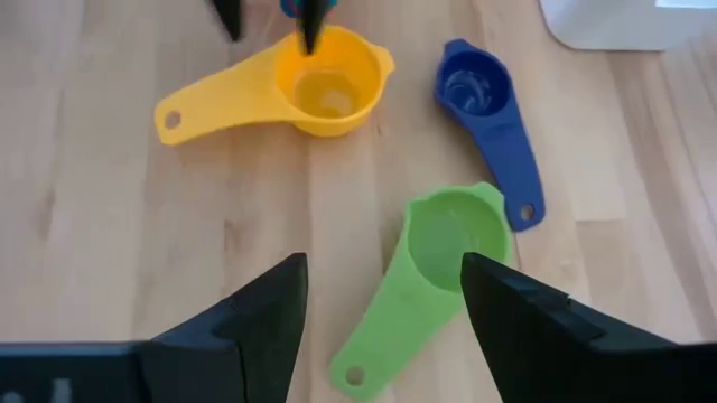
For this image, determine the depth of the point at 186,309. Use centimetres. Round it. 20 centimetres
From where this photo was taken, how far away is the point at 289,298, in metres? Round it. 0.08 metres
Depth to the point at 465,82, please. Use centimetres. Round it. 26 centimetres
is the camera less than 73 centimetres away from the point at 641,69 yes
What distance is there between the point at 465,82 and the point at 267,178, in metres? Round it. 0.15 metres
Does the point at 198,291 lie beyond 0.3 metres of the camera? no
